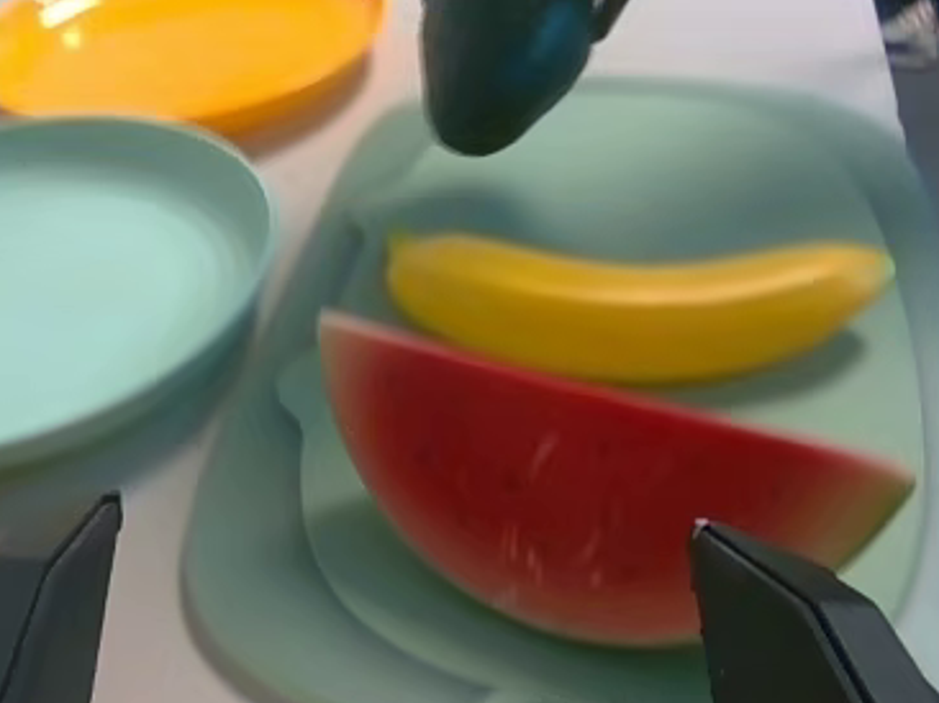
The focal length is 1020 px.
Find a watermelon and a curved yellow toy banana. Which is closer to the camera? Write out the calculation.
Watermelon: at (558, 496), depth ≈ 21.4 cm
Curved yellow toy banana: at (529, 306), depth ≈ 29.7 cm
Compare the depths: 21.4 < 29.7
Closer: watermelon
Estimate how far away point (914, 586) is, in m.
0.235
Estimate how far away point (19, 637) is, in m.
0.093
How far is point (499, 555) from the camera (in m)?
0.229
